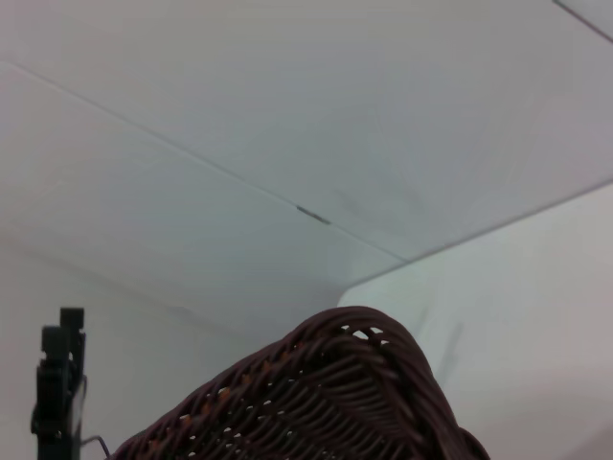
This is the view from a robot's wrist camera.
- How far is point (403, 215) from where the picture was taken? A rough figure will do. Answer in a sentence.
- The camera depth at point (403, 215) is 61 centimetres.
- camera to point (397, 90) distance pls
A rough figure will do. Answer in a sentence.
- The picture puts point (397, 90) at a depth of 45 centimetres.
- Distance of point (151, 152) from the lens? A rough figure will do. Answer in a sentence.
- Point (151, 152) appears at a camera distance of 65 centimetres.
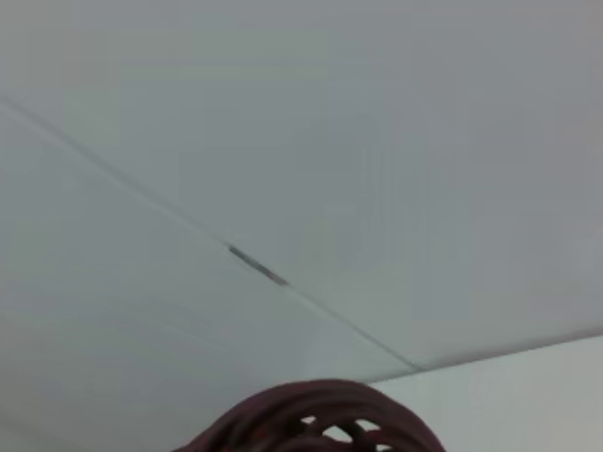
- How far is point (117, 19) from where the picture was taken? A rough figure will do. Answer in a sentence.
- The camera depth at point (117, 19) is 53 centimetres.
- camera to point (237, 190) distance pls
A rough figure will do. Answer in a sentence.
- The picture puts point (237, 190) at a depth of 63 centimetres.
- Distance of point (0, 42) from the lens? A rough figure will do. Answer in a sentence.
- Point (0, 42) appears at a camera distance of 58 centimetres.
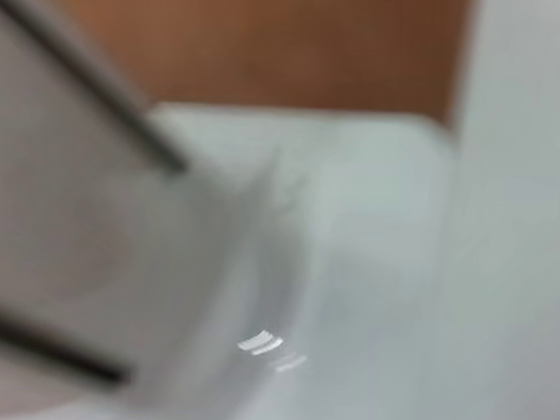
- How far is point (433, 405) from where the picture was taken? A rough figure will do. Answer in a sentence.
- The camera depth at point (433, 405) is 29 centimetres.
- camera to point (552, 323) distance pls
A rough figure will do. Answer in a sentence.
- The picture puts point (552, 323) at a depth of 28 centimetres.
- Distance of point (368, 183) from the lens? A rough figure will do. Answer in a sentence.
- Point (368, 183) appears at a camera distance of 73 centimetres.
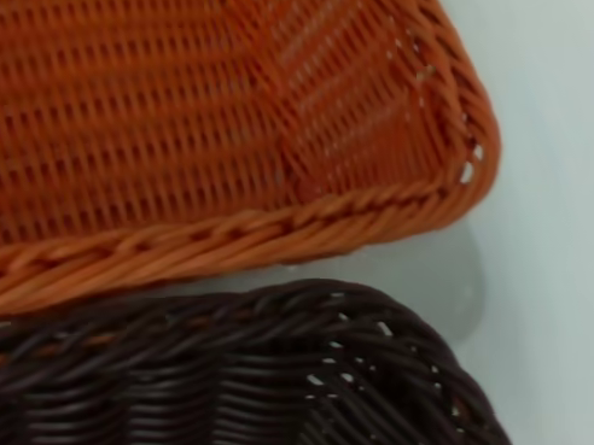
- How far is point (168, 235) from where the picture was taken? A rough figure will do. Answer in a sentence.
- The camera depth at point (168, 235) is 18 centimetres.
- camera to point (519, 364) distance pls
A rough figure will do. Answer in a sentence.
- The picture puts point (519, 364) at a depth of 29 centimetres.
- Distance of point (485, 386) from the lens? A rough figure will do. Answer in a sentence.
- Point (485, 386) appears at a camera distance of 28 centimetres.
